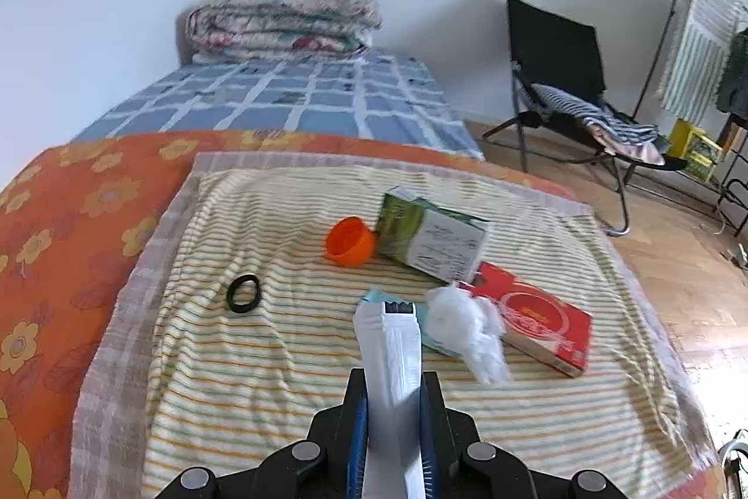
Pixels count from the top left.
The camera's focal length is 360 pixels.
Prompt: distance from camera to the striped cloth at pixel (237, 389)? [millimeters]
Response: 241 millimeters

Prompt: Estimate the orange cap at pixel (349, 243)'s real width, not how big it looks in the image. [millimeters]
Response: 45 millimeters

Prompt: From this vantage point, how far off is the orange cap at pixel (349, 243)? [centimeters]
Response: 33 centimeters

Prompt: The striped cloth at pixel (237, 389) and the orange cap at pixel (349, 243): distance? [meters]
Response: 0.16 meters

